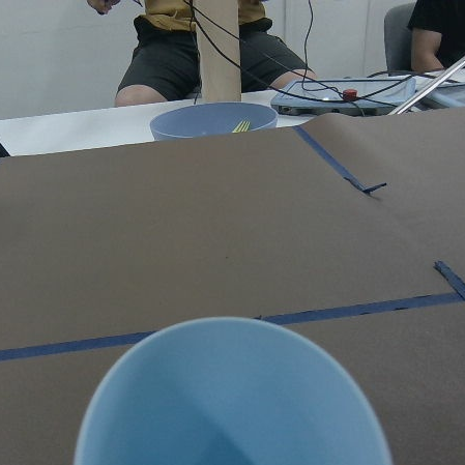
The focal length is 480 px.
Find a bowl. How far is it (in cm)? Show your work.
Pixel: (203, 119)
Edge pixels: (150, 126), (274, 111)
Span in pixels = sqrt((274 - 150)^2 + (126 - 111)^2) = 125 px
Actual span ≈ 19.7 cm
Depth = focal length * actual span / span in pixels = 480 * 19.7 / 125 = 75.6 cm
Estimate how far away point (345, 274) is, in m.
0.34
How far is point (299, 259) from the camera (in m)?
0.36
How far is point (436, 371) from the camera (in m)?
0.26
